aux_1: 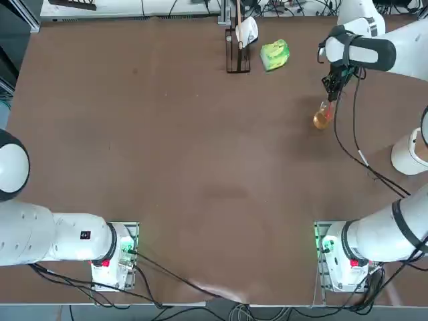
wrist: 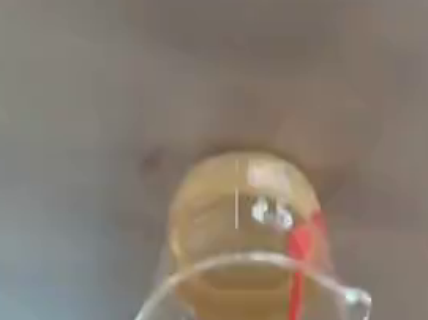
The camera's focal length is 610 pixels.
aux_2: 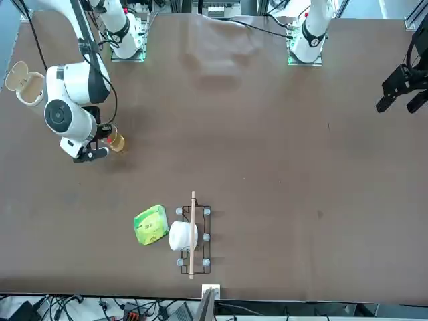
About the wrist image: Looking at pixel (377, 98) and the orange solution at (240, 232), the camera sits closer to the orange solution at (240, 232).
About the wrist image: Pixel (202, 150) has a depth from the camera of 28 centimeters.
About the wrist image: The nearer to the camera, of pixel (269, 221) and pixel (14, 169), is pixel (269, 221).
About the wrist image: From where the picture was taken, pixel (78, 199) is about 29 centimeters away.
